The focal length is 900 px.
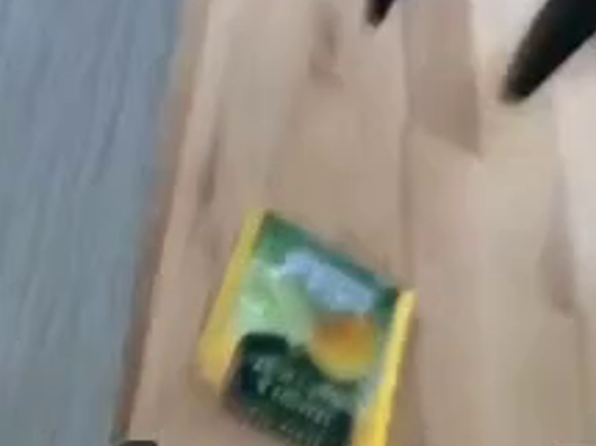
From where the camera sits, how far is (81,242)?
0.869 ft

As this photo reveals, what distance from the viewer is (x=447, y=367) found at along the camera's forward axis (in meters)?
0.318

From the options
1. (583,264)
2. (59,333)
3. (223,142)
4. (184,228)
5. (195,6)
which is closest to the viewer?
(59,333)

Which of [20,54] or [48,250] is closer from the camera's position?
[48,250]

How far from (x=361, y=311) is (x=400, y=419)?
0.038 meters

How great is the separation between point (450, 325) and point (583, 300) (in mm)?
85

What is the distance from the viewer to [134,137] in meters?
0.299

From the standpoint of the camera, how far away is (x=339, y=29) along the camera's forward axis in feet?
1.309

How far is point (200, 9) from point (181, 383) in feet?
0.525

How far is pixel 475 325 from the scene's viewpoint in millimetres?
338

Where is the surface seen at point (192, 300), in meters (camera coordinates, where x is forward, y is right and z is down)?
(0.274, -0.032, 0.024)

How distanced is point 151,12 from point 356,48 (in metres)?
0.098

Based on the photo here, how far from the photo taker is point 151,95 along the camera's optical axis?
0.314m

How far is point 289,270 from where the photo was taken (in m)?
0.296

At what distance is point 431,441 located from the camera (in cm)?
29.4

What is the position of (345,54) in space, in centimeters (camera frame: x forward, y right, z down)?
(39.0, 2.0, -7.0)

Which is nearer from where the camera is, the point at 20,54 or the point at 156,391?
the point at 156,391

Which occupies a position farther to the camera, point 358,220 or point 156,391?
point 358,220

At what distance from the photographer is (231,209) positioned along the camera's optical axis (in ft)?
1.000

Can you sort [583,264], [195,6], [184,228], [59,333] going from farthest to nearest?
[583,264] → [195,6] → [184,228] → [59,333]

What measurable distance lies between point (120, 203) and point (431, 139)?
0.519ft

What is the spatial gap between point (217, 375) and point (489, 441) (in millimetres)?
107

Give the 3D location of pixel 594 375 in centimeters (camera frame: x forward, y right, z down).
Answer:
(36.1, 12.1, 6.2)
